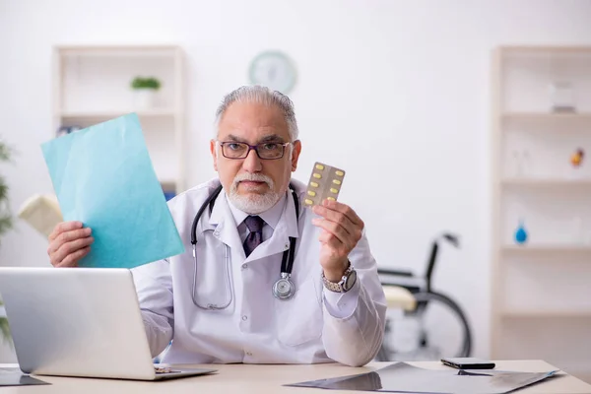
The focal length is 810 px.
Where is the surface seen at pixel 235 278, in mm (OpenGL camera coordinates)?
(-146, -199, -1981)

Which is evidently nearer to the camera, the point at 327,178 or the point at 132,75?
the point at 327,178

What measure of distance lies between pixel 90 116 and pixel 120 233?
12.8 ft

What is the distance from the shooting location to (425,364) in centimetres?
171

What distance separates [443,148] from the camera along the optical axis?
5.56m

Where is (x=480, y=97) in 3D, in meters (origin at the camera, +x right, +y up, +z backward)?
(1.27, 0.69, -5.56)

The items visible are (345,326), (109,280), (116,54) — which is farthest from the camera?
(116,54)

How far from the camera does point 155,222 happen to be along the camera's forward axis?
1595mm

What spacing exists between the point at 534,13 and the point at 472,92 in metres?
0.70

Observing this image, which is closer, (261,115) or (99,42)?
(261,115)

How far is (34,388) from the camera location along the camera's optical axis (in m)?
1.41

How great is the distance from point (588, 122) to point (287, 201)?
406 centimetres

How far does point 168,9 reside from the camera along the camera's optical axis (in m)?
5.57

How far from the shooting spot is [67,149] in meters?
1.65

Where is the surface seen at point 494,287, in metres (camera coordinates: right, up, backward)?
(1.32, -0.60, -5.34)

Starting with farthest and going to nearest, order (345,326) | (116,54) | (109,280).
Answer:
(116,54) → (345,326) → (109,280)

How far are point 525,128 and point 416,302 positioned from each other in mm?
1456

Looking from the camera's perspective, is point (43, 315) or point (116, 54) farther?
point (116, 54)

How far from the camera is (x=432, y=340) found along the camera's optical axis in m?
5.55

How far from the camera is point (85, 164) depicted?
1.63 meters

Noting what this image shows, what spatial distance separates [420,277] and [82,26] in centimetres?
288

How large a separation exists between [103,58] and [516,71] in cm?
284

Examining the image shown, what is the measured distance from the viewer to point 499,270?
5.37 m
